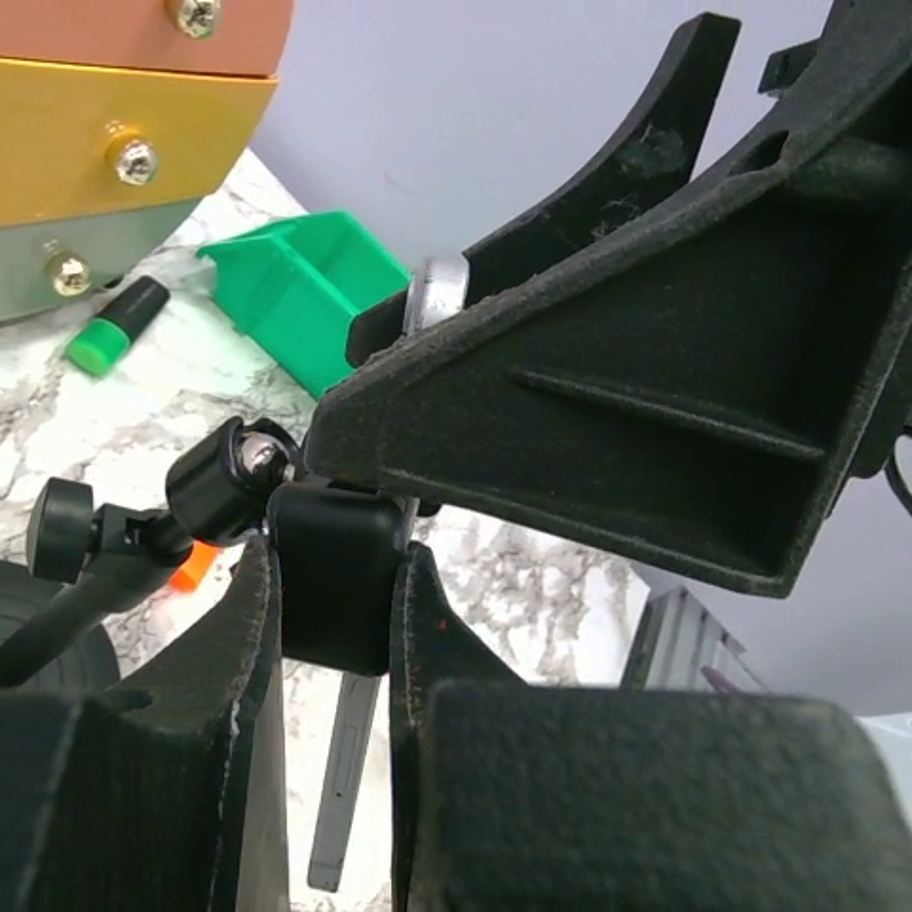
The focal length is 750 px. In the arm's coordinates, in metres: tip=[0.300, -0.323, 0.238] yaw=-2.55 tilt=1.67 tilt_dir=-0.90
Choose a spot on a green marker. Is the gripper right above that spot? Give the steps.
Green marker: at (99, 346)
Going straight down, the gripper lands at: (348, 559)
Offset right in the image ≈ -0.053 m
Offset up in the image ≈ 0.268 m
Image right, in the arm's axes = (cos(yaw), sin(yaw)) = (cos(-2.55), sin(-2.55)) = (-0.830, -0.558)
Image up, in the arm's axes = (-sin(yaw), cos(yaw)) = (0.558, -0.830)
Move = offset right · image right + offset up · image up = -0.053 · (-0.830, -0.558) + 0.268 · (0.558, -0.830) = (0.194, -0.193) m
Goal = tip + move = (0.300, -0.323) + (0.194, -0.193) = (0.494, -0.516) m
Length of the move = √(0.194² + (-0.193)²) = 0.274 m
Lined up (within 0.02 m)? 0.274 ≥ 0.02, so no
